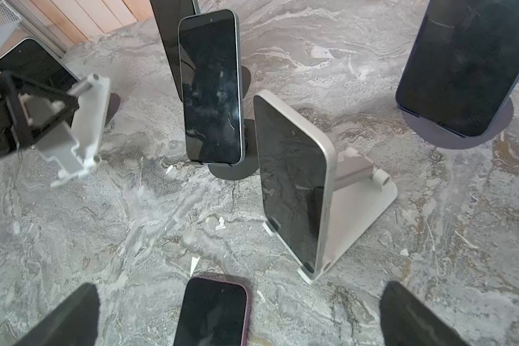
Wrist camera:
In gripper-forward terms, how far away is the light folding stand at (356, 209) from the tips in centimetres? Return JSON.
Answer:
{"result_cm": 14.7}
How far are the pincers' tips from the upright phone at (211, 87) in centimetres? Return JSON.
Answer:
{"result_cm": 23.2}
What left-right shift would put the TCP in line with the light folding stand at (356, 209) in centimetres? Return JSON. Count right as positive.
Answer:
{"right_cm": 11.1}
